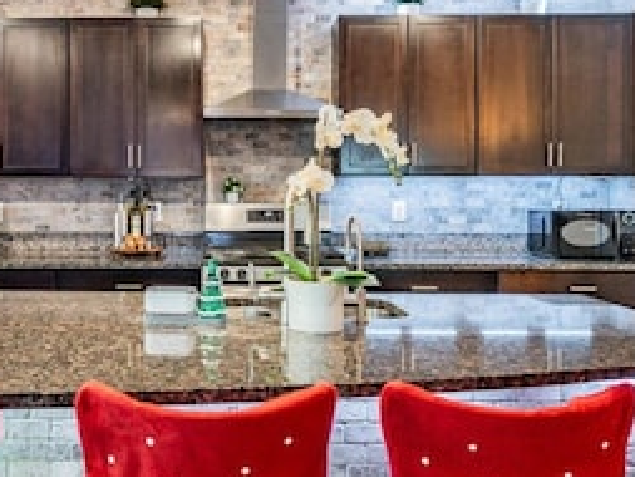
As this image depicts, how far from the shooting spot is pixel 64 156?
4366mm

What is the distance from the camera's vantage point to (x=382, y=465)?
1916 millimetres

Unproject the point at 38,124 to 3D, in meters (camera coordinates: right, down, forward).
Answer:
(-1.60, -0.65, 4.34)

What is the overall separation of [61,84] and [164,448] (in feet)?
11.8

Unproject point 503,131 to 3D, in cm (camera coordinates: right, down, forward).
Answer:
(103, -61, 470)

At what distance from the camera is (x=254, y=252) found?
14.8 feet

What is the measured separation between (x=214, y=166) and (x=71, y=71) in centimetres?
102

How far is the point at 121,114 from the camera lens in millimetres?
4393

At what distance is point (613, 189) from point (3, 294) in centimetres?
375

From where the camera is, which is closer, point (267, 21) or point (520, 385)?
point (520, 385)

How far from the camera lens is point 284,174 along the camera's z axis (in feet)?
15.8

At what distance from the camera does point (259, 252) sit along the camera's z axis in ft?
14.8

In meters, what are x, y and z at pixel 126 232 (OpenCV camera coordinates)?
(-1.15, -0.04, 4.62)

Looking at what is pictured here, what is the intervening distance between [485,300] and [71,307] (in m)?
1.33

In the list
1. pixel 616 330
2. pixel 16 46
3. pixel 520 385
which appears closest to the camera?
pixel 520 385

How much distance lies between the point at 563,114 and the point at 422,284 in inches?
52.8

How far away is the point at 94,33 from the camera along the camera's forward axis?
14.3 ft

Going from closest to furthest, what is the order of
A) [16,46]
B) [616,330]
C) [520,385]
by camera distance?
[520,385], [616,330], [16,46]

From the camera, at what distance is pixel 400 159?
209cm

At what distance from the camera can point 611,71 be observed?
475cm

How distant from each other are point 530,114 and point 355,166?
3.39 ft

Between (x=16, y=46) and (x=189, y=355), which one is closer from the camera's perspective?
(x=189, y=355)

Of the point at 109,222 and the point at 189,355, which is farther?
the point at 109,222
